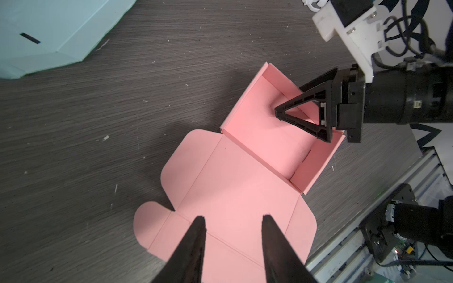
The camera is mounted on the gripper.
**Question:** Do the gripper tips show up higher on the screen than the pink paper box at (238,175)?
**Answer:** nope

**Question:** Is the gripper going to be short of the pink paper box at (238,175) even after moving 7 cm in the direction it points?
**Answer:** yep

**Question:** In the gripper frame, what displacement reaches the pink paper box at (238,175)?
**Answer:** 0.9 cm to the right, then 4.0 cm down, then 9.1 cm forward

